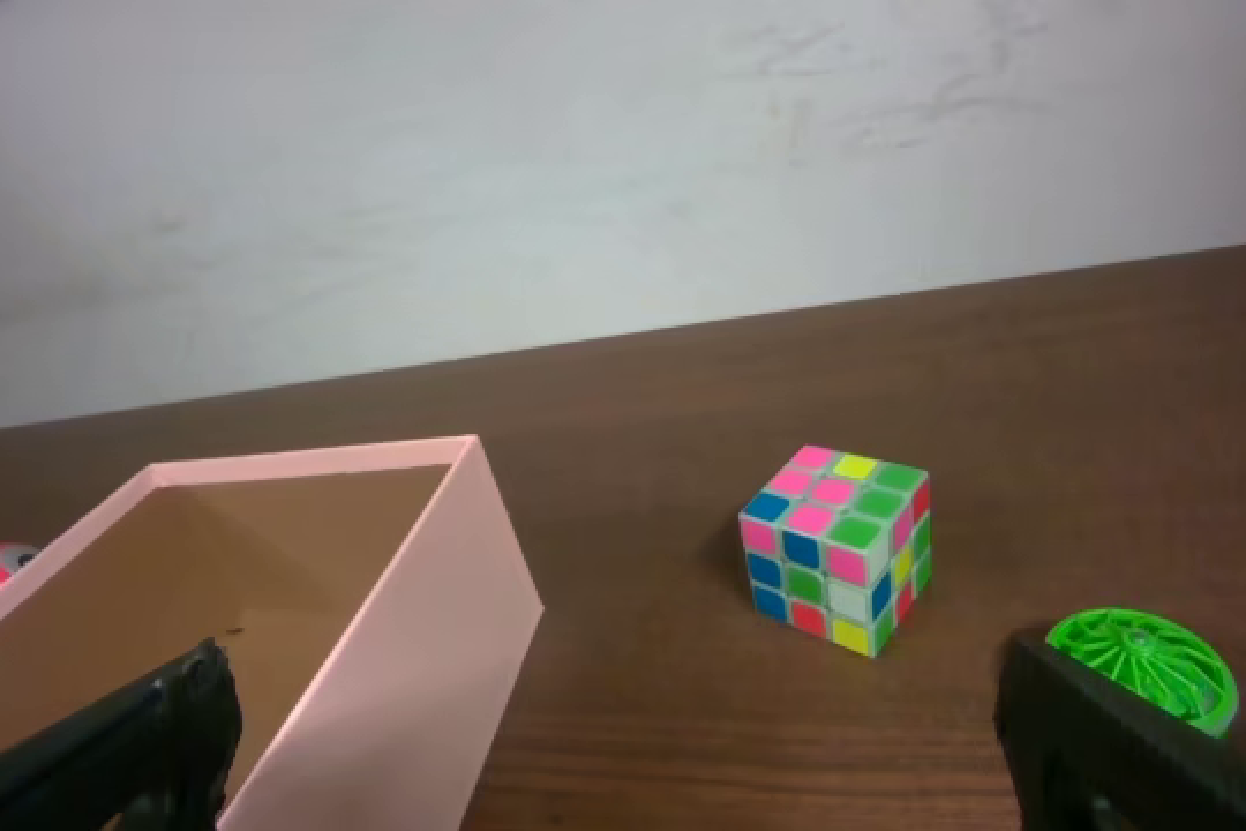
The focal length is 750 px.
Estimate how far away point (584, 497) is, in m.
0.441
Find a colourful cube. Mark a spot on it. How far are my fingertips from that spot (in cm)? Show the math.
Where the fingertips would meet: at (596, 688), depth ≈ 9.5 cm
Colourful cube: at (838, 518), depth ≈ 28.8 cm
Forward = object depth − fingertip depth = 28.8 − 9.5 = 19.3 cm
Right of the fingertips ≈ 9.3 cm
Down from the fingertips ≈ 0.6 cm
Total distance = √(forward² + right² + down²) = √(19.3² + 9.3² + 0.6²) = 21.4 cm
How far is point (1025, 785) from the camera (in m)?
0.088
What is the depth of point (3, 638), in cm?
29.6
